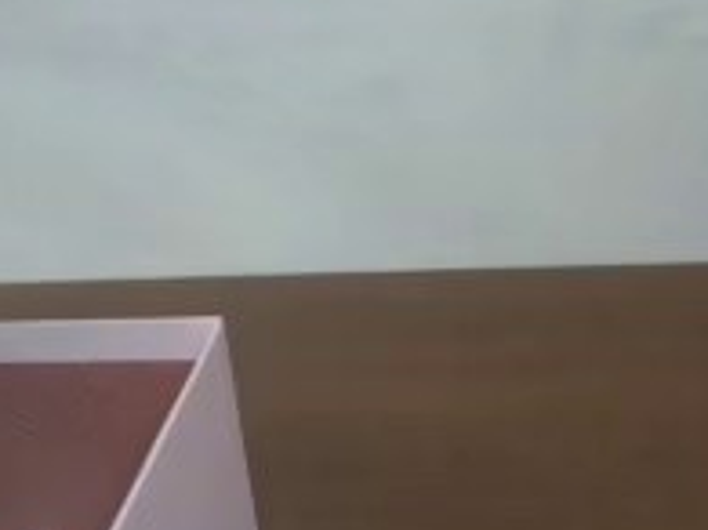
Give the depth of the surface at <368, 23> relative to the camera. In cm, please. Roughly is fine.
59 cm.
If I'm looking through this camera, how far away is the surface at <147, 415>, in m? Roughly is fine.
0.39 m.
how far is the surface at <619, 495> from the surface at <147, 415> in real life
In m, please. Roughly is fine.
0.17 m.
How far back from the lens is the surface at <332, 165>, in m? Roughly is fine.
0.63 m.
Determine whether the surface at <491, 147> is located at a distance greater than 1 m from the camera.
No.
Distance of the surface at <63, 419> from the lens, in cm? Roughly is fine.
39 cm.
